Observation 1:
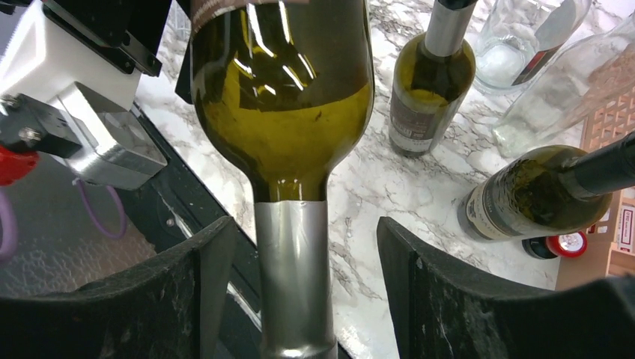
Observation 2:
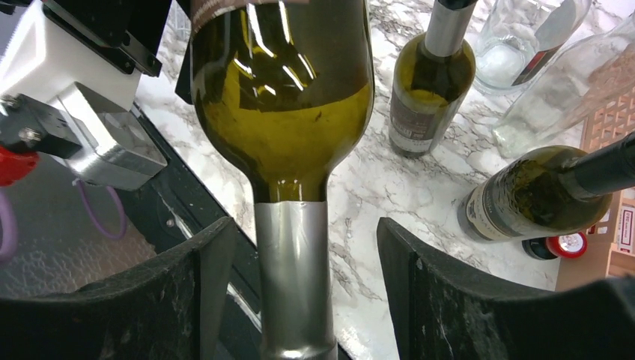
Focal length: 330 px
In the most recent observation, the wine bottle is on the right.
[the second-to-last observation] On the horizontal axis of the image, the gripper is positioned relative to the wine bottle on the left.
